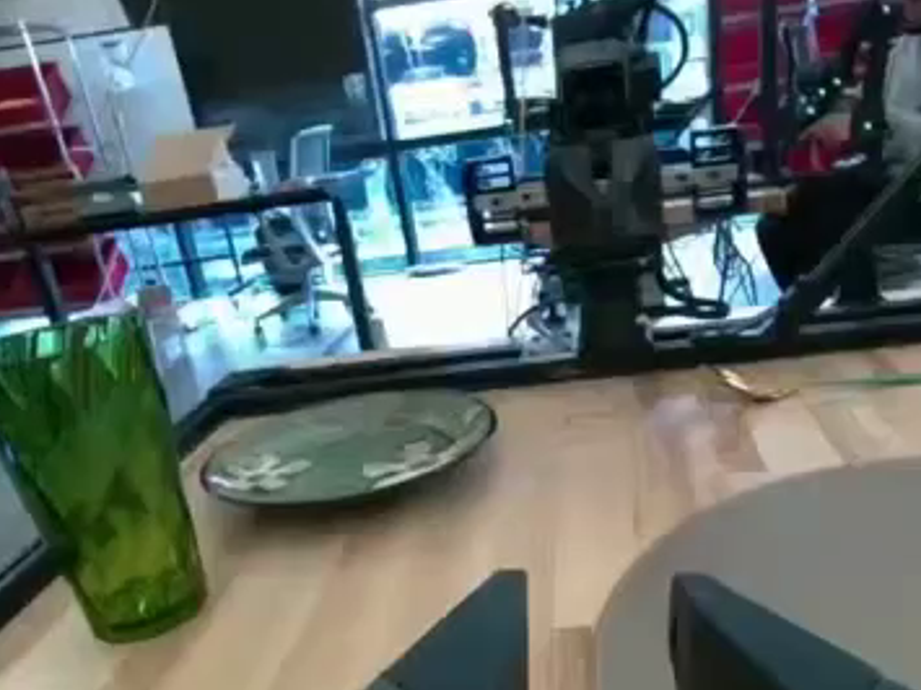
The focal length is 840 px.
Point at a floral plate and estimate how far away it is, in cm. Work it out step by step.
Location: (341, 450)
Endpoints: (203, 481), (495, 417)
Size in pixels = √((495 - 203)² + (481 - 417)²) = 299 px
Physical size ≈ 21.0 cm
Distance from the camera = focal length · physical size / size in pixels = 840 · 21.0 / 299 = 59.0 cm
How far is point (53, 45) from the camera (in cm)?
396.4
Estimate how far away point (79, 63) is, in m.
3.987
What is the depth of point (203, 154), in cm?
311.9
